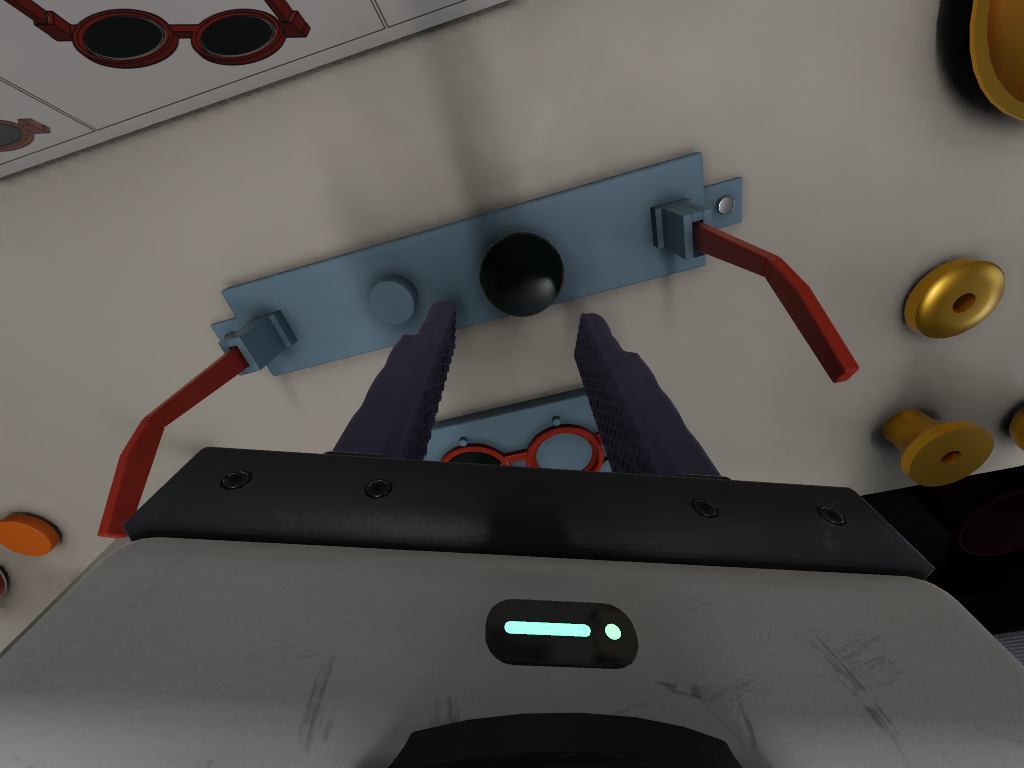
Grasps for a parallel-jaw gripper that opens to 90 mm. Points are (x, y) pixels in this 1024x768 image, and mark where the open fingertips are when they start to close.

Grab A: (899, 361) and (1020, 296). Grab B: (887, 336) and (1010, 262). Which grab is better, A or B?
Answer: B

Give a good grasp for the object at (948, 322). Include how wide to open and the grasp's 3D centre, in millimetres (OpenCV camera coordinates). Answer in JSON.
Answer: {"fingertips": [[904, 346], [991, 239]], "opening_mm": 70, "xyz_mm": [267, -54, 254]}

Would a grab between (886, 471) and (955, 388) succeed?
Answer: Yes

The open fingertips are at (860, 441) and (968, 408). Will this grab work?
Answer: Yes

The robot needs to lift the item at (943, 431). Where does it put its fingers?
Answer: [[869, 465], [960, 395]]

